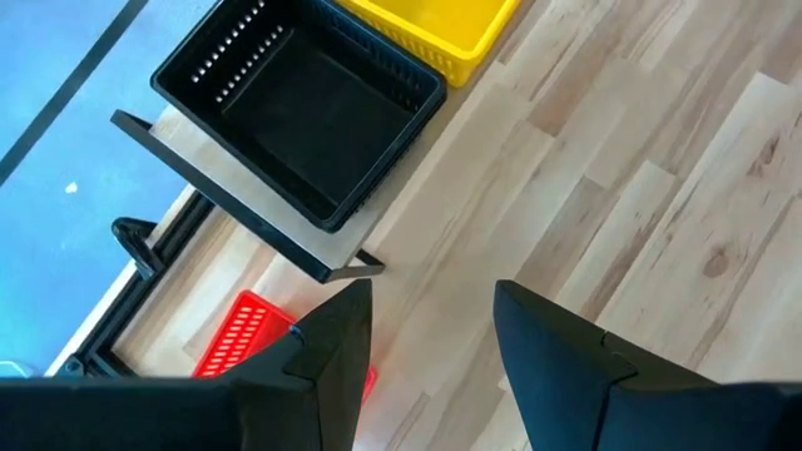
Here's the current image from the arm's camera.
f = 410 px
finger alignment to the black basket near (x=310, y=95) (inches; count right and down as positive)	-3.1, -1.8
finger alignment to the red basket near (x=257, y=323) (inches; use signs: + is right and down)	-6.5, 7.3
finger alignment to the yellow basket near (x=460, y=19) (inches; use signs: + is right and down)	1.3, -4.0
distance from camera to the red basket near (x=257, y=323) (inches)	16.8
